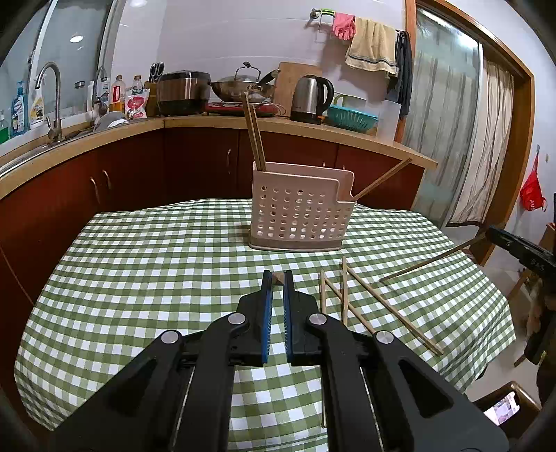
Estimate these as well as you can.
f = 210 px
depth from camera for the spot at pixel x=211, y=260
Answer in inches. Return JSON. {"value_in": 13.6}
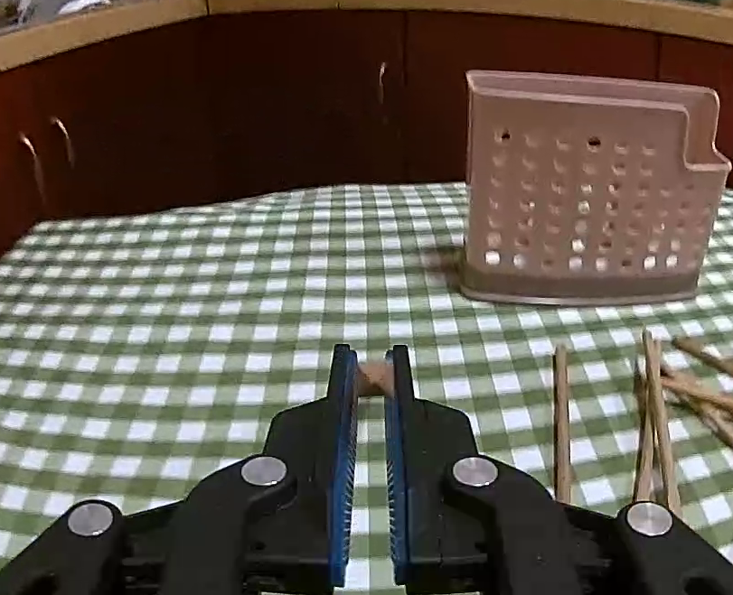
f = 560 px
depth from camera for the spot at pixel x=79, y=385
Answer in inches. Return JSON. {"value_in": 12.2}
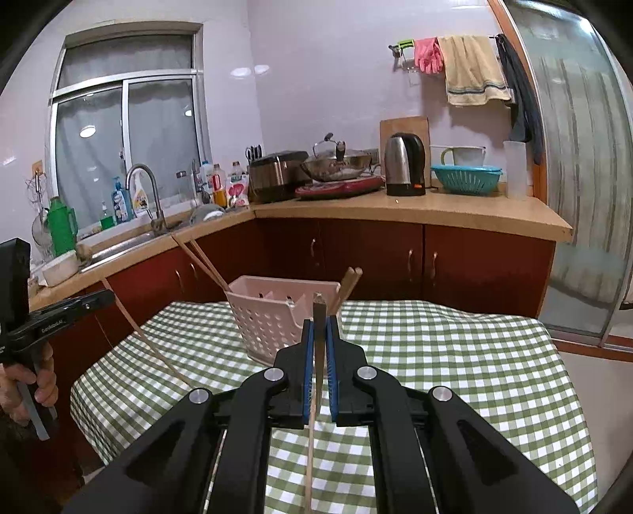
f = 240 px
depth from camera for the spot at pixel x=229, y=142
Answer in inches. Return JSON. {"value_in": 55.8}
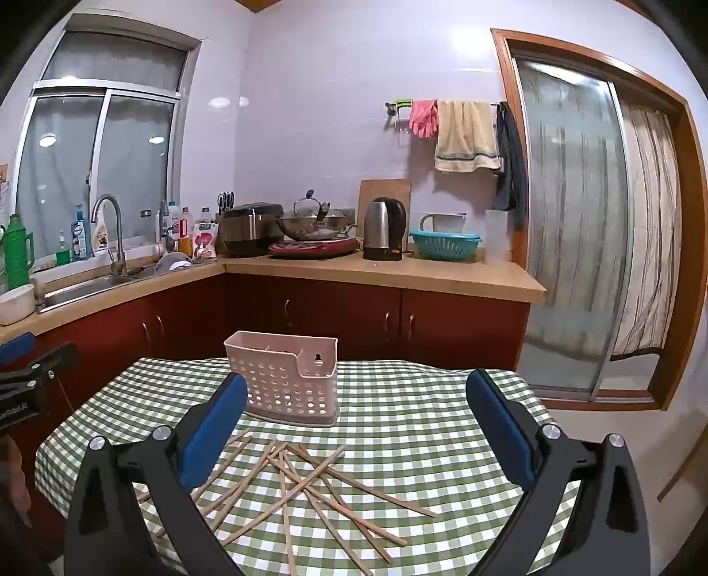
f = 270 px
depth from camera for the spot at pixel x=348, y=483
Answer in inches. Return JSON. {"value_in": 12.2}
